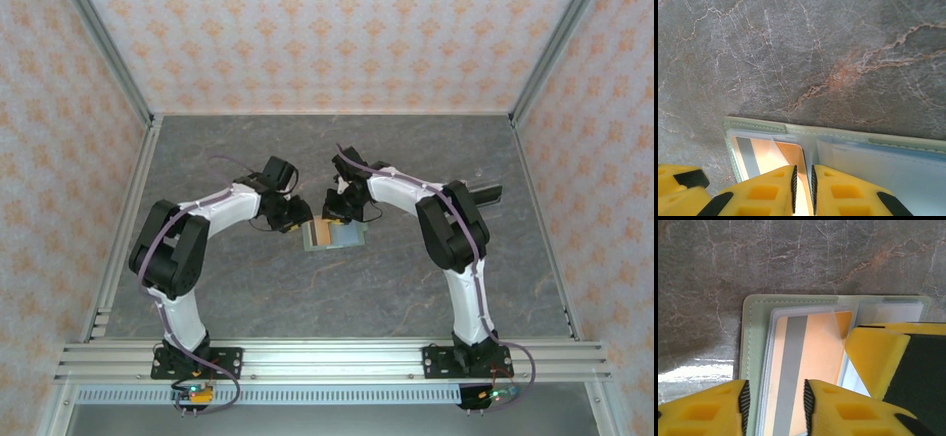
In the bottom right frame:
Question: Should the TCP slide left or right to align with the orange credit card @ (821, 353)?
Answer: right

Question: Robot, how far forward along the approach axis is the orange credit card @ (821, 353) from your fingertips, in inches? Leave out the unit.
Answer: 1.5

